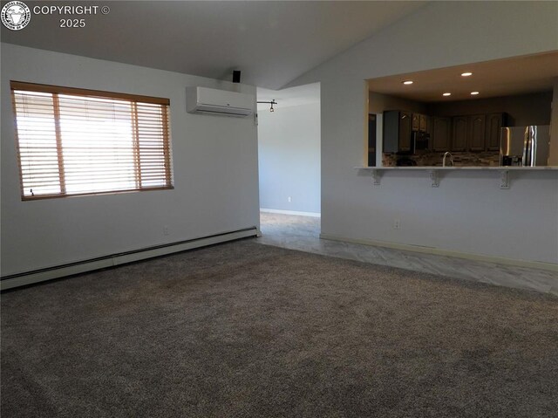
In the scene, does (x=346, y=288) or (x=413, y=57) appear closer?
(x=346, y=288)

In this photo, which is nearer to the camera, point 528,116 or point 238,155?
point 238,155

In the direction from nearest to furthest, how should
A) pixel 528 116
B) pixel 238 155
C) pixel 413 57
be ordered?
pixel 413 57
pixel 238 155
pixel 528 116

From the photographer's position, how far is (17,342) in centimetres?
266

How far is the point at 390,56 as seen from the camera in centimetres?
496

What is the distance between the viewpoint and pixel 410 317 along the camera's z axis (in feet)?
9.69

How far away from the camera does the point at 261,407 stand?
1923 mm

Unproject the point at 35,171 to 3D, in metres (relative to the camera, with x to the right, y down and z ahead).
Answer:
(-2.43, -0.37, 3.88)

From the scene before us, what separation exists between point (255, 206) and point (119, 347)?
384 centimetres

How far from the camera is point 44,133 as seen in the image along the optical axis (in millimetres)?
3926

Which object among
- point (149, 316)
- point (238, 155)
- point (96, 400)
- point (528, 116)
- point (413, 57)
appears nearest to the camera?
point (96, 400)

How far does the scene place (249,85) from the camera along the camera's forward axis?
5.91 meters

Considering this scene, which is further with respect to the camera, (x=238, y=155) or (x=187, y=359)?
(x=238, y=155)

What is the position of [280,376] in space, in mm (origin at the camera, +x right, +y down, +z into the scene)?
(7, 942, 2191)

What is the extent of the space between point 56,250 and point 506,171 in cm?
489

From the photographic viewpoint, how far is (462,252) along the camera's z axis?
186 inches

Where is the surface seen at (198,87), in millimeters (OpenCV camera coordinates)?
(-1012, -1521, 4887)

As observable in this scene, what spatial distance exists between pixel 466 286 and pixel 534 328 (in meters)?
0.90

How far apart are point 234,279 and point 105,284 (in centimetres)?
128

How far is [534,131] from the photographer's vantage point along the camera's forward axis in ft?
21.3

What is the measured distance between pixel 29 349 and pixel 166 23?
309 centimetres

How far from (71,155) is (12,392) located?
2.70 m

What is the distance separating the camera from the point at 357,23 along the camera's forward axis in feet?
15.3
